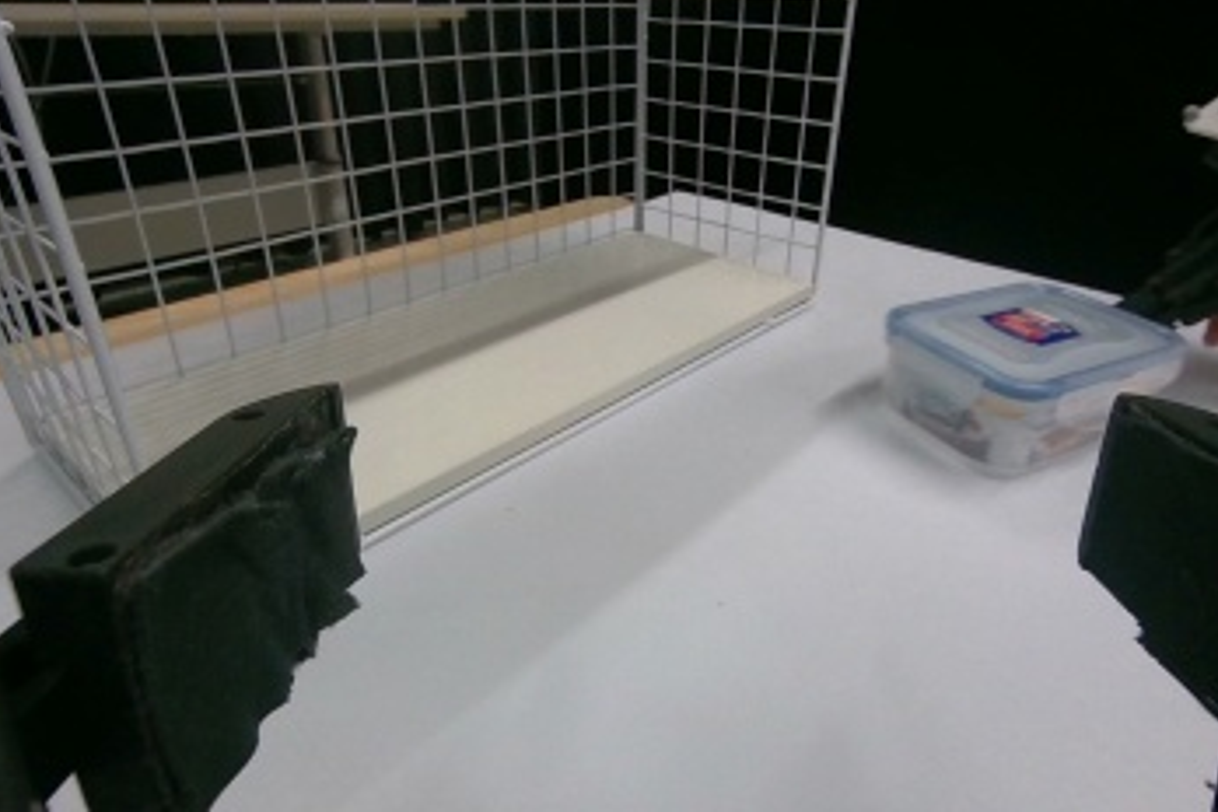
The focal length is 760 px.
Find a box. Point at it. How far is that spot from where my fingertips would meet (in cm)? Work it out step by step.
Where the fingertips would meet: pixel (712, 442), depth ≈ 11.4 cm
Box: pixel (1016, 358), depth ≈ 33.1 cm
Ahead = object depth - fingertip depth = 33.1 - 11.4 = 21.7 cm
Right of the fingertips ≈ 15.1 cm
Down from the fingertips ≈ -2.2 cm
Distance = sqrt(ahead^2 + right^2 + down^2) = sqrt(21.7^2 + 15.1^2 + (-2.2)^2) = 26.5 cm
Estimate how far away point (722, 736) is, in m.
0.218
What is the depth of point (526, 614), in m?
0.257
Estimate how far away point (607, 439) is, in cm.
35.6
